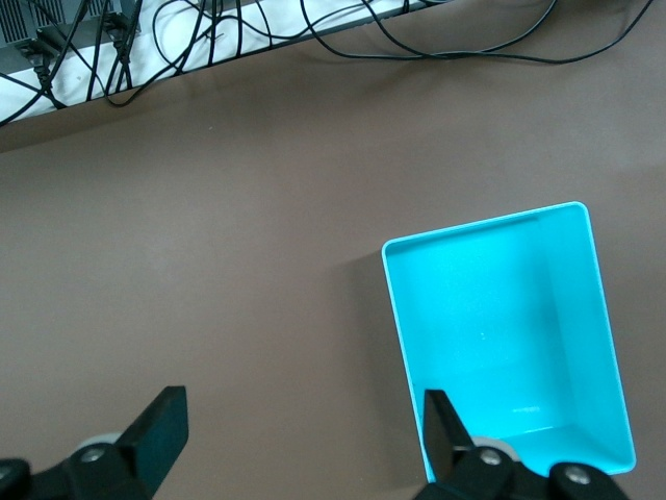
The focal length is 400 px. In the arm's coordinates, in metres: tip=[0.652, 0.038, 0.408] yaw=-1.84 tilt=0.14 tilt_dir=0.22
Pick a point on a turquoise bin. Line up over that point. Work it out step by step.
Turquoise bin: at (598, 314)
Where the gripper would land: (344, 294)
Gap right in the picture ≈ 0.301 m
Gap up in the picture ≈ -0.017 m
Picture right, in the arm's axes = (cos(yaw), sin(yaw)) = (cos(-1.84), sin(-1.84)) = (-0.266, -0.964)
Picture up, in the arm's axes = (-sin(yaw), cos(yaw)) = (0.964, -0.266)
Move = gap right * picture right + gap up * picture up = 0.301 * (-0.266, -0.964) + (-0.017) * (0.964, -0.266) = (-0.096, -0.286) m
New position = tip + move = (0.652, 0.038) + (-0.096, -0.286) = (0.556, -0.248) m
Distance to move = sqrt((-0.096)^2 + (-0.286)^2) = 0.302 m
Already lined up (within 0.02 m)? 0.302 >= 0.02, so no
